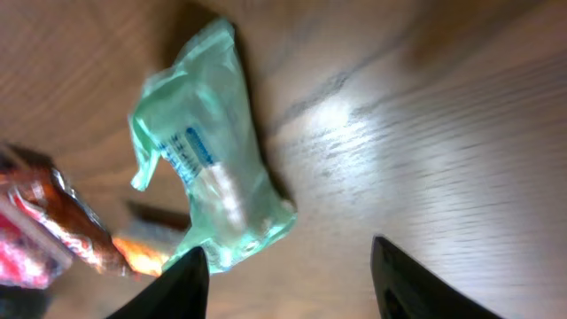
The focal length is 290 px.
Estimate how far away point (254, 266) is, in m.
0.259
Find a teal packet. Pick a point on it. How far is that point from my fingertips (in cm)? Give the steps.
Where the fingertips would meet: pixel (280, 264), depth ≈ 9.5 cm
Teal packet: pixel (191, 128), depth ≈ 12.6 cm
Forward = object depth - fingertip depth = 12.6 - 9.5 = 3.1 cm
Right of the fingertips ≈ -3.9 cm
Down from the fingertips ≈ -4.8 cm
Distance = sqrt(forward^2 + right^2 + down^2) = sqrt(3.1^2 + (-3.9)^2 + (-4.8)^2) = 6.9 cm
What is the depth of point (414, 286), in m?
0.063
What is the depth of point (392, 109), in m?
0.129
